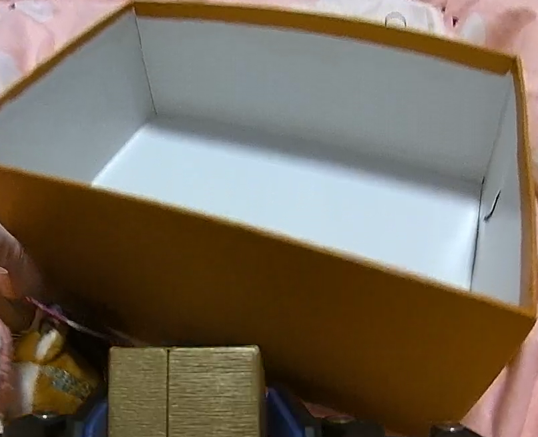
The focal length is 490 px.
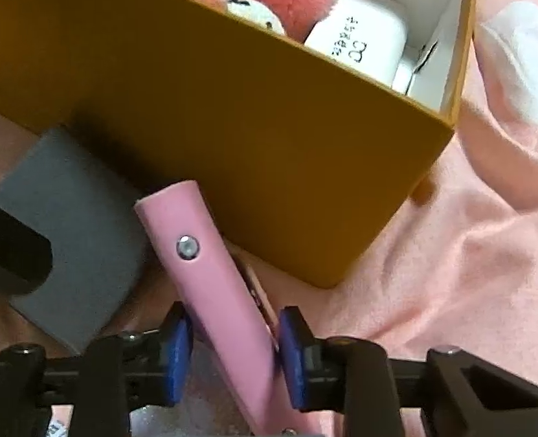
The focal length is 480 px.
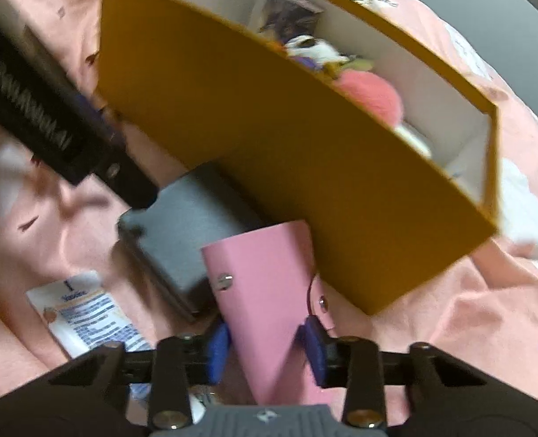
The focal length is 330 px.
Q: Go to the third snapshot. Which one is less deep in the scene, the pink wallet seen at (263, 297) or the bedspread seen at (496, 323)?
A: the pink wallet
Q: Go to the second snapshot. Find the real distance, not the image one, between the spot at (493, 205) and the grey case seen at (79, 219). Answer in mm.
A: 189 mm
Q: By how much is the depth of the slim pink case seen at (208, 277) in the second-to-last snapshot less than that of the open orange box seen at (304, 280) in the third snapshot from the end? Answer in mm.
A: 63 mm
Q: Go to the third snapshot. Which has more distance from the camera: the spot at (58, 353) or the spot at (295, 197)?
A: the spot at (295, 197)
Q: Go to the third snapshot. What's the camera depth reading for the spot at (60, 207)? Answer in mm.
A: 197 mm
